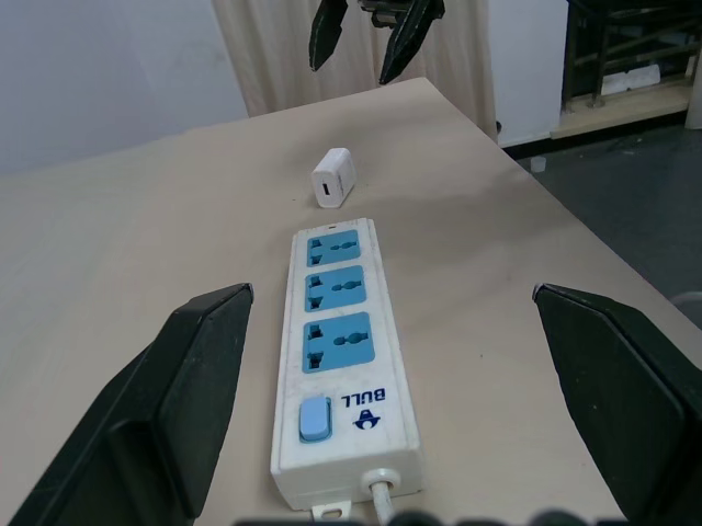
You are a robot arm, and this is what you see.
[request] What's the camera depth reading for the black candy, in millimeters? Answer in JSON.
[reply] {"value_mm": null}
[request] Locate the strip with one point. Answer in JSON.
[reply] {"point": [342, 345]}
